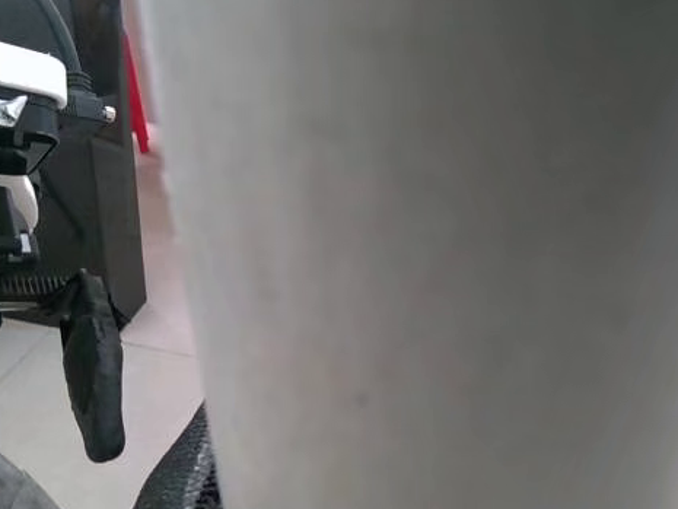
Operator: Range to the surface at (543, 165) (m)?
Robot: 0.044
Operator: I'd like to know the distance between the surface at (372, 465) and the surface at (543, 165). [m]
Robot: 0.031
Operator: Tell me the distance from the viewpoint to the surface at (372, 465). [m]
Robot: 0.054
